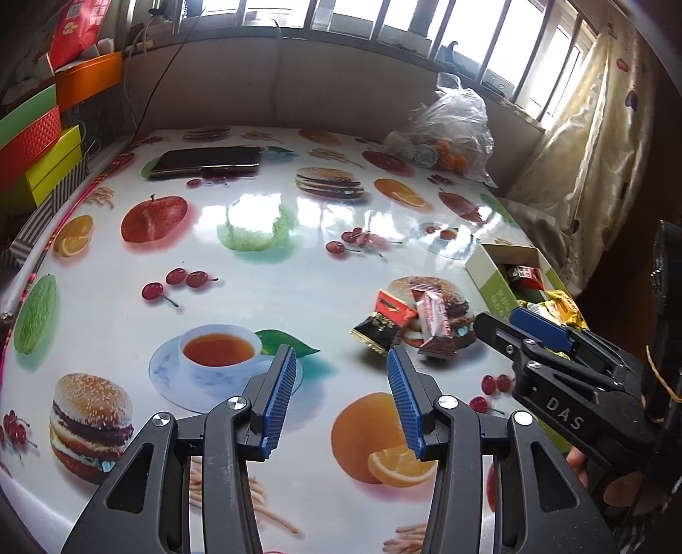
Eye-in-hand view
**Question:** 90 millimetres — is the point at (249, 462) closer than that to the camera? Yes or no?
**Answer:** no

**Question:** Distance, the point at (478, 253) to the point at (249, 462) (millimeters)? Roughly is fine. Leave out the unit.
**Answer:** 287

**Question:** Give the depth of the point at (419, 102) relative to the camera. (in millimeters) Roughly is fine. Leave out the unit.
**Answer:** 466

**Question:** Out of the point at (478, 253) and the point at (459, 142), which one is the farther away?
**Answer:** point at (459, 142)

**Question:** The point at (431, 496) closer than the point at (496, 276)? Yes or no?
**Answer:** yes

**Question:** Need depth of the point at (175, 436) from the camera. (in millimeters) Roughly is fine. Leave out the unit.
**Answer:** 60

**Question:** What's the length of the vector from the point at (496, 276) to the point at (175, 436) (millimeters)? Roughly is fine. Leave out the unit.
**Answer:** 284

